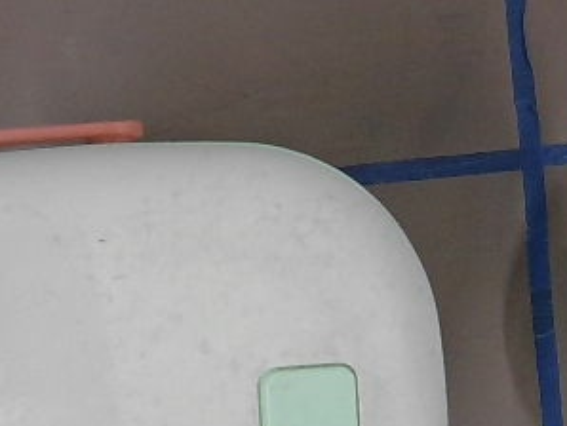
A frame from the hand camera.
**Question:** Checking: how far is pixel (8, 324) from my camera right now?
A. 5 cm
B. 23 cm
C. 11 cm
D. 49 cm
**Answer:** B. 23 cm

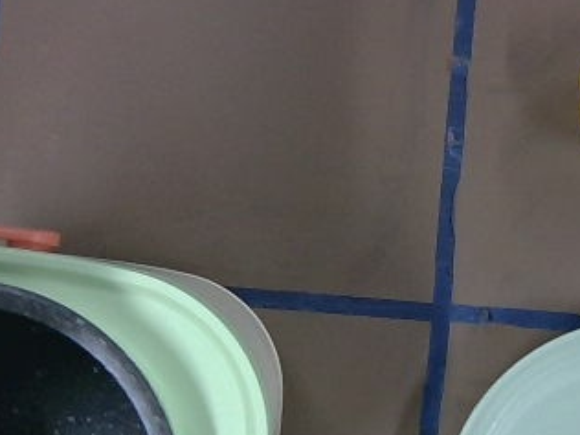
**Question:** Checking: how far is pixel (430, 74) from my camera right now?
A. 45 cm
B. 69 cm
C. 159 cm
D. 104 cm
**Answer:** A. 45 cm

